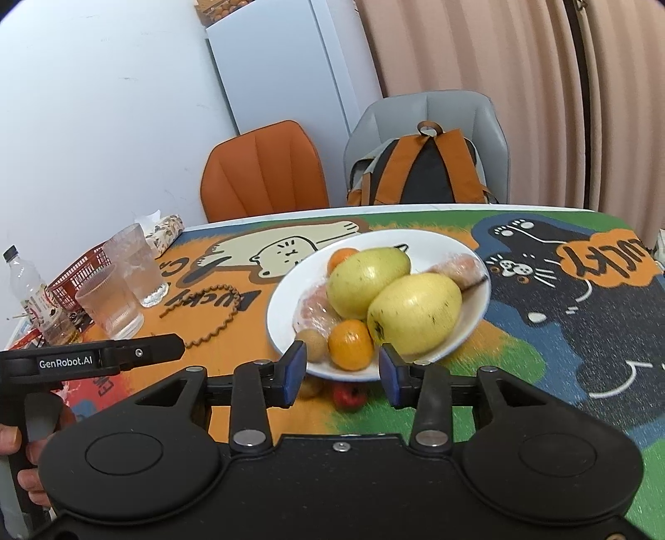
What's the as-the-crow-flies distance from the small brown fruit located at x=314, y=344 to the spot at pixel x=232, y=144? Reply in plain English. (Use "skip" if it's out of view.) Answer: About 43.3 inches.
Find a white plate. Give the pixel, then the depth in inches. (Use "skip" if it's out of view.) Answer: x=478, y=307, 8.8 inches
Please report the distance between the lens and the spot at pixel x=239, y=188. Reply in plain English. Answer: I'd estimate 43.6 inches.
